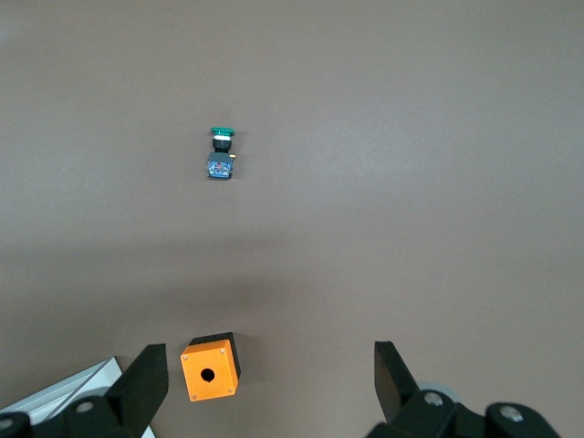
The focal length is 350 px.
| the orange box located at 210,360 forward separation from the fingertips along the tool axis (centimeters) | 36.5 |
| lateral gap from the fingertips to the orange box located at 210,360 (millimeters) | 117 to the left |
